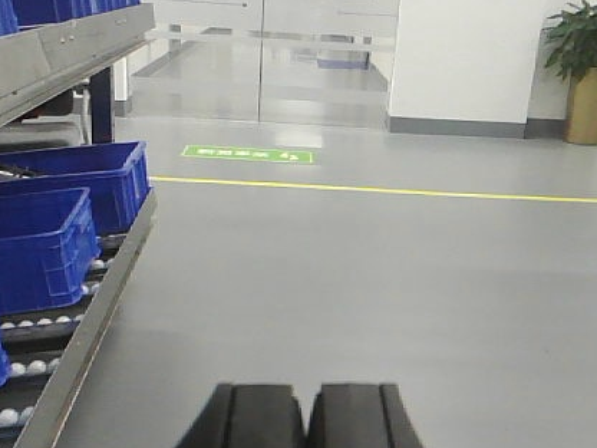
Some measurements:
distance camera to the spot at column 287, row 256	8.7 feet.
lens-to-grey metal roller rack at column 66, row 389 distance	3.9 feet.
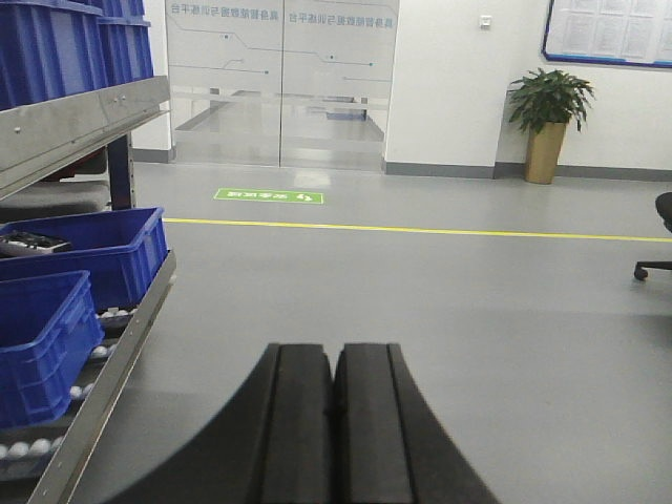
distance camera to the spot at column 217, row 382	5.3 feet.
lens-to-spot at column 444, row 268 distance	8.4 feet.
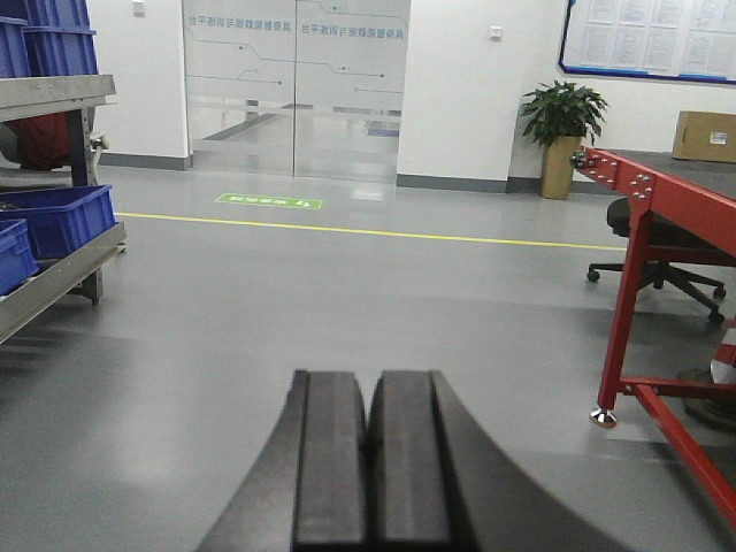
distance camera to the brown cardboard box at column 704, row 135	5.9 feet.
lens-to-spot at column 174, row 393 distance	5.7 feet.
